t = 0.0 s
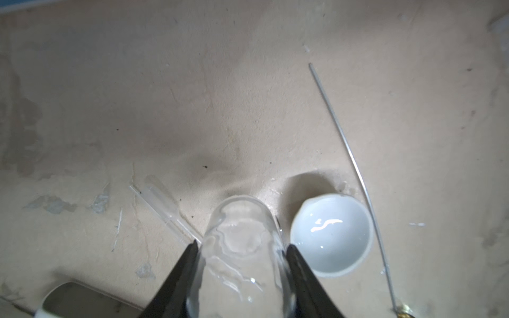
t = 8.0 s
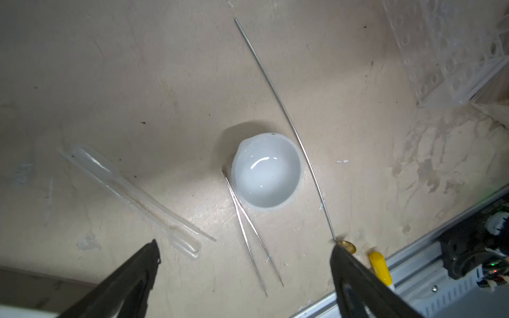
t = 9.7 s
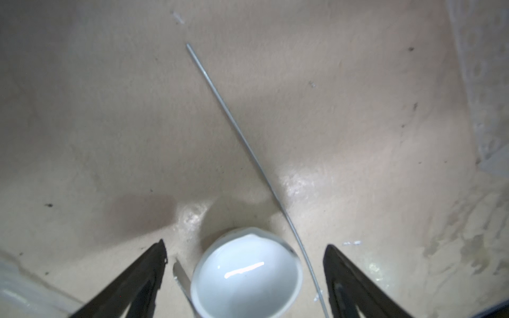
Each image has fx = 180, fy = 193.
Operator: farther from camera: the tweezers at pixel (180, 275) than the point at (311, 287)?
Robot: No
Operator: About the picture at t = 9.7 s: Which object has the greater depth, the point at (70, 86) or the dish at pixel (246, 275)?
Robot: My answer is the dish at pixel (246, 275).
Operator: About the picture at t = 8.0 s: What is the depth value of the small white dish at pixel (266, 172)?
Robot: It's about 17 cm away.
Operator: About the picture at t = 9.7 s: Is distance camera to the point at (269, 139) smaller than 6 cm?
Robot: No
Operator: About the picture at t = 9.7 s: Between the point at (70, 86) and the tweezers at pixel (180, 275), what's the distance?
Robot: Looks like 12 cm.
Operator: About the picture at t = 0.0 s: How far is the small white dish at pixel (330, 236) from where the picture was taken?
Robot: Close to 15 cm.
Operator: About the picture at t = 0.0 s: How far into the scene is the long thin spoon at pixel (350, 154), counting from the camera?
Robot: 15 cm.
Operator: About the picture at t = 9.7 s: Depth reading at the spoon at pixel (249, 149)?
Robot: 11 cm.
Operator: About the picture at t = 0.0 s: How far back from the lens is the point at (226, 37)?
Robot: Somewhere near 14 cm.
